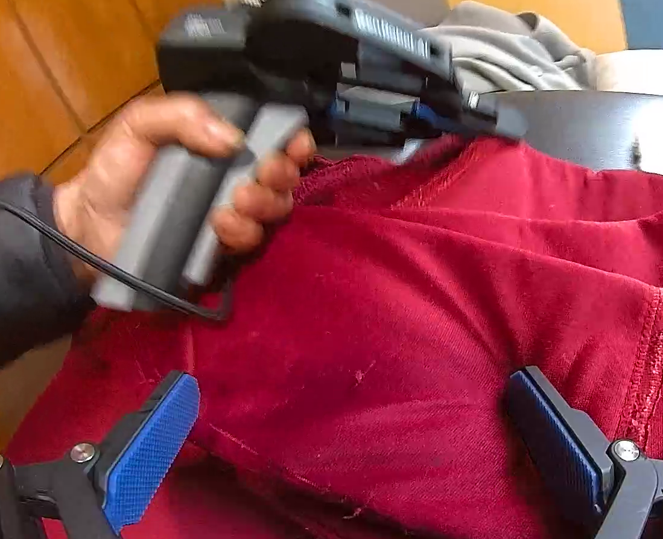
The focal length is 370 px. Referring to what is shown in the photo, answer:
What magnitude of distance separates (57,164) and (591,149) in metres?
1.15

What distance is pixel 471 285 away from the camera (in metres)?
0.12

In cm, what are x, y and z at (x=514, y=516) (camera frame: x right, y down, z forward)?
(4.8, 6.7, 7.4)

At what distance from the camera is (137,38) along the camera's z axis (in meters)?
0.91

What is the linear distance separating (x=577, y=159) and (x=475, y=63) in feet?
1.34

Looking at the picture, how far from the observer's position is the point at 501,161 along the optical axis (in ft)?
0.57

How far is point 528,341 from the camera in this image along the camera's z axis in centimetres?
11.2

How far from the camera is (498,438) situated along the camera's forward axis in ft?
0.31

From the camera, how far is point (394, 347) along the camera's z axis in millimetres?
117

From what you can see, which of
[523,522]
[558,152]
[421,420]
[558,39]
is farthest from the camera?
[558,39]

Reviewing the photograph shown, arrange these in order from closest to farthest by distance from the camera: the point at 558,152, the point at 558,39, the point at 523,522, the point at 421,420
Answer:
the point at 523,522 < the point at 421,420 < the point at 558,152 < the point at 558,39

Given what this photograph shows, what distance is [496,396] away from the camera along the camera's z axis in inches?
4.17

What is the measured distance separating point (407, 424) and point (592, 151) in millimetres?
189

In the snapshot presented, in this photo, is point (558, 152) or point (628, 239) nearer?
point (628, 239)

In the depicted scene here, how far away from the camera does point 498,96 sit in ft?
0.88

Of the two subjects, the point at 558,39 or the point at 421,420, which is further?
the point at 558,39

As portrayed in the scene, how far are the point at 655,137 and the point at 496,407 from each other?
0.671ft

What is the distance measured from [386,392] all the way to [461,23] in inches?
27.55

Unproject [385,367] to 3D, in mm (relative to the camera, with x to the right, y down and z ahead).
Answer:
(17, 31, 115)

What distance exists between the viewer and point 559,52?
48.0 centimetres

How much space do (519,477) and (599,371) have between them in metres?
0.04

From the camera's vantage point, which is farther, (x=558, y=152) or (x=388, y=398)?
(x=558, y=152)

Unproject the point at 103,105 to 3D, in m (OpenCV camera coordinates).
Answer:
(-0.698, -0.488, 0.881)
